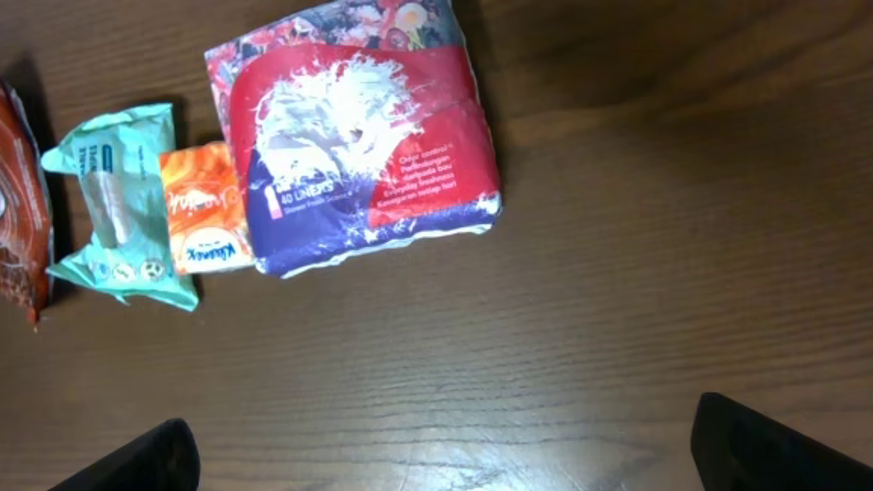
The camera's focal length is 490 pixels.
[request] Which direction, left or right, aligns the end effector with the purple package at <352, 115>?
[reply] left
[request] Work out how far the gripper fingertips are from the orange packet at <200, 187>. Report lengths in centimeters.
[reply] approximately 24.0 centimeters
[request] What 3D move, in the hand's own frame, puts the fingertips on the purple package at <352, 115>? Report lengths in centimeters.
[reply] left: 3.7 centimeters, then up: 4.2 centimeters, then forward: 16.6 centimeters
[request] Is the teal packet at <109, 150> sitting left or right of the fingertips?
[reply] left
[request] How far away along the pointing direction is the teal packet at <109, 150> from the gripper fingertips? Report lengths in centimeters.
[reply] approximately 21.4 centimeters
